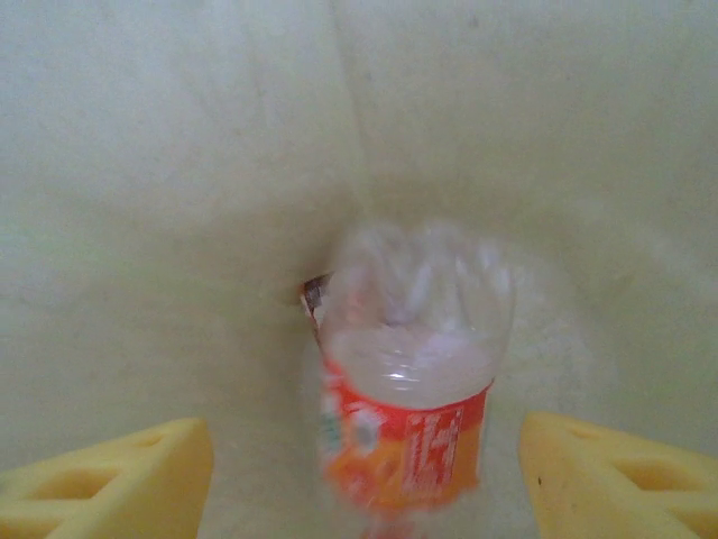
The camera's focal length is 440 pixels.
Operator: Point (402,72) from point (465,51), distance (centimetres)? Just the number.
Robot: 2.3
Operator: Give the 3D distance separating point (334,361) and point (264,380). In centimetres, please. Just the number.
Robot: 8.3
Operator: Is point (384,371) nearer than 42 cm to the camera or not? Answer yes or no.
Robot: Yes
Operator: What's the range from the camera to point (306,376) (centimetres)? Just the number.
Robot: 31.2
Operator: What depth would a depth sensor at the camera report for point (402,72) (centimetres)? Just the number.
Robot: 15.1
Operator: Give me the range from the camera to point (465,51). In centimetres, please. Just the number.
Robot: 13.7
